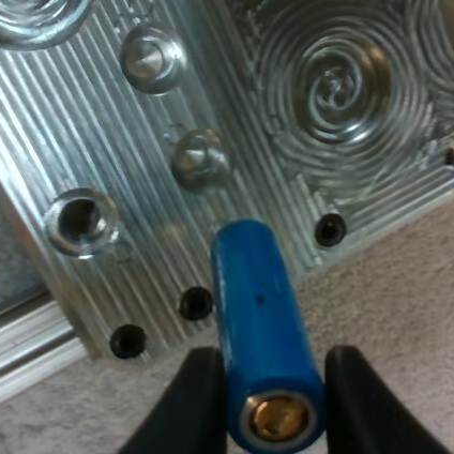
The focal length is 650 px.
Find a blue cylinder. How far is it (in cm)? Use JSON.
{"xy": [276, 410], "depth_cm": 9.8}
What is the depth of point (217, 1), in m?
0.175
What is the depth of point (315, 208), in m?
0.195
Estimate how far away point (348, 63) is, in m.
0.189
